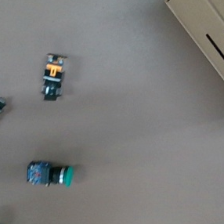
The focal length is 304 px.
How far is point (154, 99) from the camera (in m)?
0.53
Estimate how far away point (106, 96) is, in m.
0.53
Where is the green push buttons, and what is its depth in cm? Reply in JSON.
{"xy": [49, 174], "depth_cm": 54.9}
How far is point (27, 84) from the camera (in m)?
0.53
